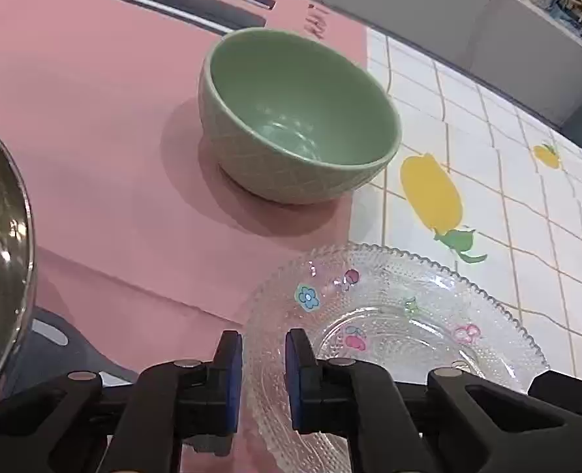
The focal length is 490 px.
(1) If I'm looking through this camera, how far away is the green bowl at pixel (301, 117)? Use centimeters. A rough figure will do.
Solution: 25cm.
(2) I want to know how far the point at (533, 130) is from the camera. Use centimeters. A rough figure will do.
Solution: 41cm.
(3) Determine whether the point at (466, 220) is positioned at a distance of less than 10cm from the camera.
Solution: No.
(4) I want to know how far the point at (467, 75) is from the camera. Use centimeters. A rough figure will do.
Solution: 137cm.
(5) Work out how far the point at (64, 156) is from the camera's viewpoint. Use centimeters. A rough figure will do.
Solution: 20cm.
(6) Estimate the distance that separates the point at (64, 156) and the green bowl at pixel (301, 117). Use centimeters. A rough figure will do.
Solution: 12cm.
